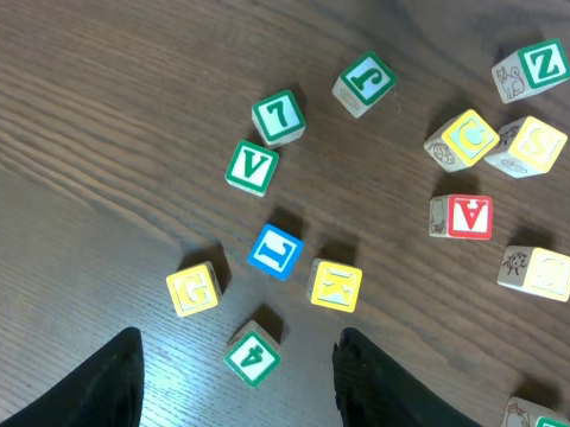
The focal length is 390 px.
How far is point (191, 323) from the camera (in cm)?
29.7
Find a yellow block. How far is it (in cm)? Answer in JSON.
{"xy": [194, 288], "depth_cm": 26.8}
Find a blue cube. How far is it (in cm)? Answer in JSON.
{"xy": [276, 250], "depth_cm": 26.5}
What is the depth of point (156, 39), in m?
0.308
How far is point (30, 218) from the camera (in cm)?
30.7
